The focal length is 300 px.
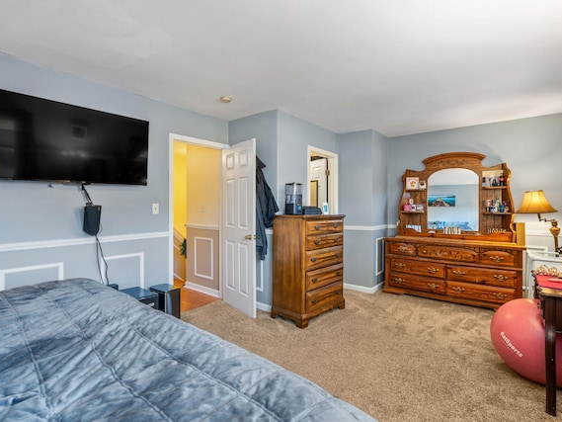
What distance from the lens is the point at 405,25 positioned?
1863mm

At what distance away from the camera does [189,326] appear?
1.21 meters

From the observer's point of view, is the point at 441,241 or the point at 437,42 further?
the point at 441,241

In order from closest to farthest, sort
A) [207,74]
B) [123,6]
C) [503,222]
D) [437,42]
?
[123,6] → [437,42] → [207,74] → [503,222]

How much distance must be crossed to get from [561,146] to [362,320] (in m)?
3.15

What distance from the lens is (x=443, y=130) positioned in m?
4.34

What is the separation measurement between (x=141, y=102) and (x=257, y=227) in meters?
1.76

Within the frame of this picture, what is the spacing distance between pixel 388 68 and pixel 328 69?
486 mm

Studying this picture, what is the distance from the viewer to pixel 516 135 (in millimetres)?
3841

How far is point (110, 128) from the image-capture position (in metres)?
2.62

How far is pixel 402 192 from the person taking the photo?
4660mm

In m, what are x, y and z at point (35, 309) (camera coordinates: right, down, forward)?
(-1.12, 0.45, 1.34)

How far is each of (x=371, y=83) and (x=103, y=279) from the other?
3.04 m

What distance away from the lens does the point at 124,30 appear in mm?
1877

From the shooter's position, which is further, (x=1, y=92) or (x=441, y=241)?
(x=441, y=241)

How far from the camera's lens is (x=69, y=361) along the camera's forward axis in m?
0.93

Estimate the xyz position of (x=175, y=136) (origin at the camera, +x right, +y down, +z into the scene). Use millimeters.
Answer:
(-1167, -815, 3257)

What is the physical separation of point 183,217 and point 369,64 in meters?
4.10

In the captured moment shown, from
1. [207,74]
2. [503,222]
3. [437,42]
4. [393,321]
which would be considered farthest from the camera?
[503,222]

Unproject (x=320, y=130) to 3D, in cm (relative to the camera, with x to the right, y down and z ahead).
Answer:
(55, -113, 420)

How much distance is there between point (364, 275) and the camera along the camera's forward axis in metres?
4.41

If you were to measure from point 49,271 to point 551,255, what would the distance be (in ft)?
16.7

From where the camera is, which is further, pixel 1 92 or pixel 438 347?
pixel 438 347
